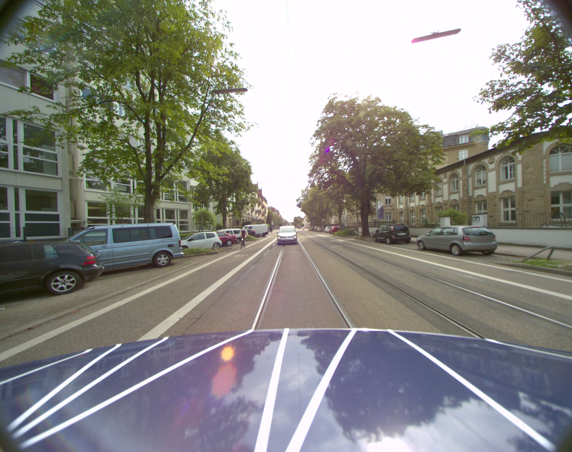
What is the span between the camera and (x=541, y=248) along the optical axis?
10.3 m

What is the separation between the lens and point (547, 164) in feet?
49.9

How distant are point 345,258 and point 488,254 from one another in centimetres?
625

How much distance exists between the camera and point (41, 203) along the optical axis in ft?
47.1

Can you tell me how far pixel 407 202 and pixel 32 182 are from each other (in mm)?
39663

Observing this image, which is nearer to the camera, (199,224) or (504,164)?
(504,164)

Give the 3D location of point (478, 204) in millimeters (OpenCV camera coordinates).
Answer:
(19401, -2435, 20392)

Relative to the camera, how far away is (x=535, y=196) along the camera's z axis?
15.5 metres

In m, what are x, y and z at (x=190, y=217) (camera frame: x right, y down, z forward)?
(-12.70, -1.43, 26.49)

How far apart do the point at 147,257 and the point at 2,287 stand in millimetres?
3785

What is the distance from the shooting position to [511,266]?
24.2 feet

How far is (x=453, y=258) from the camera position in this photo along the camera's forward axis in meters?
9.70

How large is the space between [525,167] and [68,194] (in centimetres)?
3288

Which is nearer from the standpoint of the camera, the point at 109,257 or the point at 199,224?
the point at 109,257

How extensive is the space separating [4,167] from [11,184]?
96 cm

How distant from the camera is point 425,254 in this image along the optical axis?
1109cm

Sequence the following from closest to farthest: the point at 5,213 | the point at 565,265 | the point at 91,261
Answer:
the point at 91,261, the point at 565,265, the point at 5,213

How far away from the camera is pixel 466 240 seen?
9.29m

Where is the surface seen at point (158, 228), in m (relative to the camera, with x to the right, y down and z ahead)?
(-5.64, 0.03, 8.84)

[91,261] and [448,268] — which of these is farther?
[448,268]

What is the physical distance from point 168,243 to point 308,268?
20.6ft

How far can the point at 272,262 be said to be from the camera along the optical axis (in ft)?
31.0

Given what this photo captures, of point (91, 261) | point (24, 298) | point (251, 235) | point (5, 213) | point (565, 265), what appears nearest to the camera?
point (24, 298)
